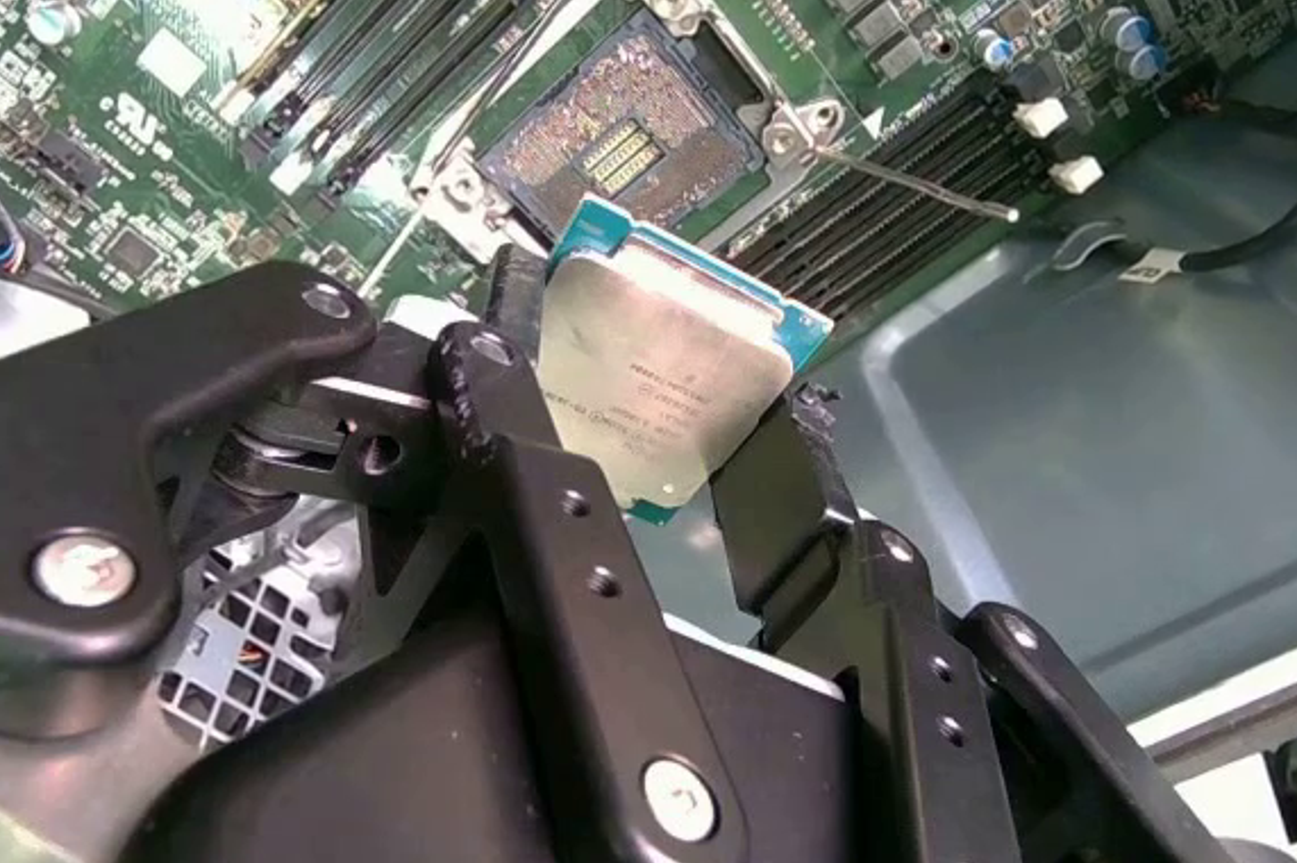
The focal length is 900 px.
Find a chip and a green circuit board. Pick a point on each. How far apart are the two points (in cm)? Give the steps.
Chip: pixel (632, 132), depth ~ 23.5 cm
Green circuit board: pixel (198, 3), depth ~ 21.7 cm
Offset in the image plane ~ 11.0 cm
Depth offset = 23.5 - 21.7 = 1.8 cm
Straight-line distance = sqrt(offset in the image plane**2 + depth offset**2) = sqrt(11.0**2 + 1.8**2) = 11.1 cm
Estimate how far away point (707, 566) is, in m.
0.260
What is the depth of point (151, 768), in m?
0.061
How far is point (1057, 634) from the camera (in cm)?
17.6
